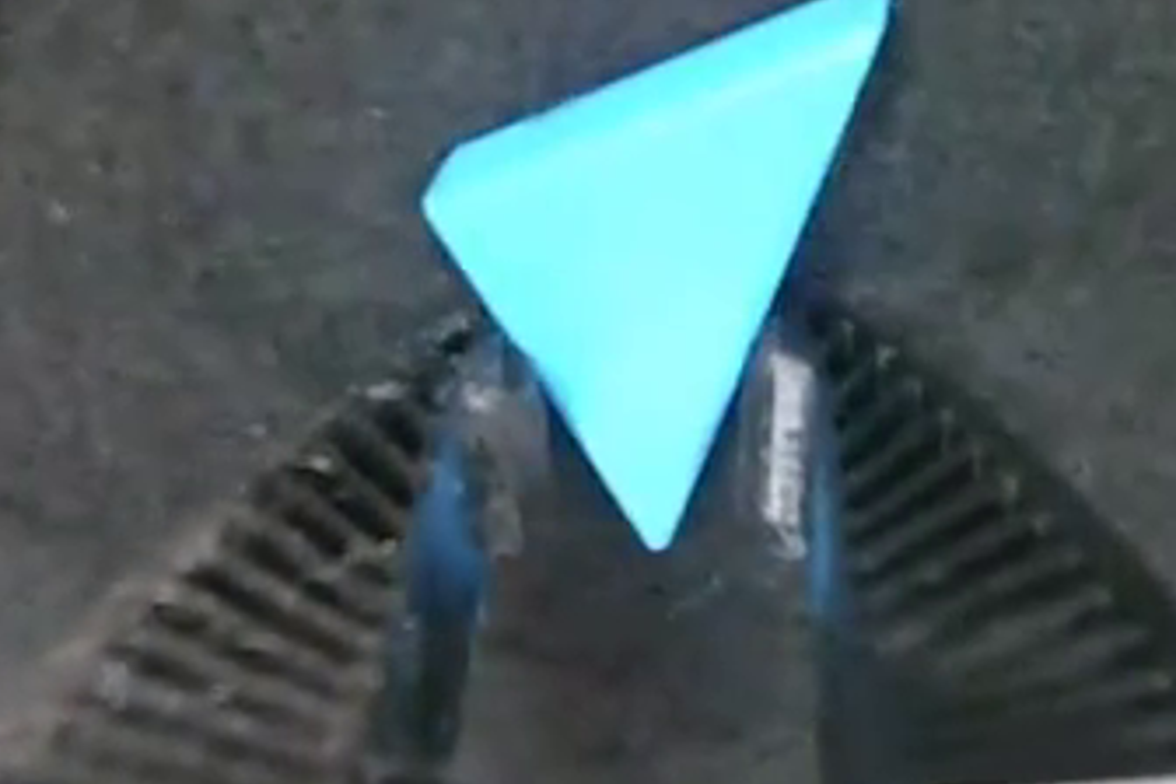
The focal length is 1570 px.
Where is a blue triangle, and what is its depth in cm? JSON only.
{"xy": [628, 225], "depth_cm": 11.0}
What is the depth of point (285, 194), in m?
0.113
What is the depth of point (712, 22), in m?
0.103
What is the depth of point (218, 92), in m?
0.109
